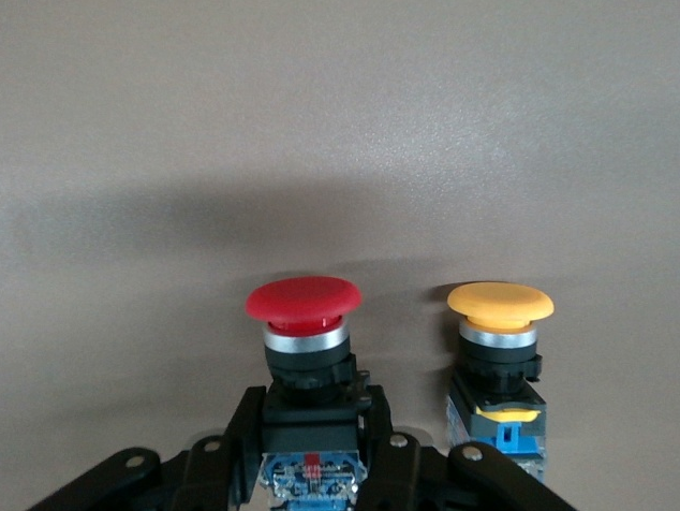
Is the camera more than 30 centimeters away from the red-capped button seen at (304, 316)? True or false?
False.
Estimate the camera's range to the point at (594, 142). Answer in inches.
6.6 inches.
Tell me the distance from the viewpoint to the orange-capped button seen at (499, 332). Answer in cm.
15.3 centimeters.
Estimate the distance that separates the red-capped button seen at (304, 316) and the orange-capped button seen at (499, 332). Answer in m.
0.074 meters.
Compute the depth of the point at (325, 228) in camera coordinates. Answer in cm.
17.6 centimeters.
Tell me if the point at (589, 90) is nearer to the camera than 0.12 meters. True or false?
False.
